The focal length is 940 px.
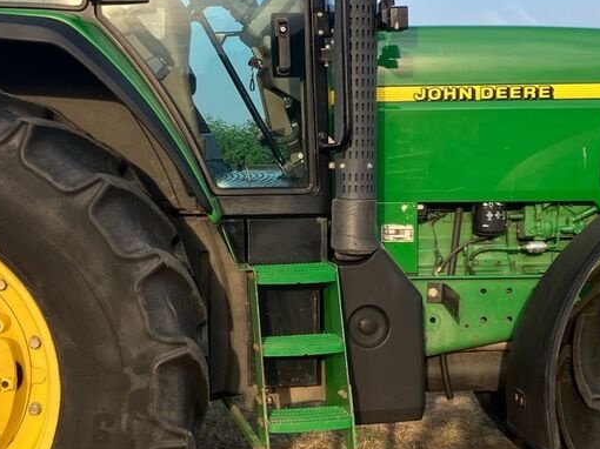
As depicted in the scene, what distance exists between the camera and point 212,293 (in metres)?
2.77

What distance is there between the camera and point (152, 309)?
2.33 metres

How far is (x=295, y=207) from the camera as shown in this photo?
287 centimetres

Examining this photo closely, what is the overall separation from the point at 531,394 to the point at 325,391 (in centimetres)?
60

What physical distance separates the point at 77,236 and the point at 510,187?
1.57 m

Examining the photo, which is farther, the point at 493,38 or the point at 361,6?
the point at 493,38

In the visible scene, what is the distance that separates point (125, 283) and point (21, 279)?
0.93ft

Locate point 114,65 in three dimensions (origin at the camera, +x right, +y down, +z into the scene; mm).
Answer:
(-507, -437, 2553)

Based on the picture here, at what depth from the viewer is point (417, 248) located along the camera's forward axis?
127 inches

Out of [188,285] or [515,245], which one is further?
[515,245]

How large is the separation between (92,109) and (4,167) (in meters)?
0.49

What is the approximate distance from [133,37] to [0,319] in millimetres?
904

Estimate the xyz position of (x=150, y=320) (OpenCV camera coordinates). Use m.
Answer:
(-0.37, 0.24, 2.32)

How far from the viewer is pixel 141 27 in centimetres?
277

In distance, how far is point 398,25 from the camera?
2830 millimetres

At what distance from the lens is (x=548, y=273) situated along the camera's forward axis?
283cm

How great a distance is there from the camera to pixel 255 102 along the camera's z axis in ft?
9.52

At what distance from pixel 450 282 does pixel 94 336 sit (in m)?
1.33

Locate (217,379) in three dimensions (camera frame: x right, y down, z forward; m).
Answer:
(-0.24, 0.45, 2.77)

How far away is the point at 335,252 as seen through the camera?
283 cm
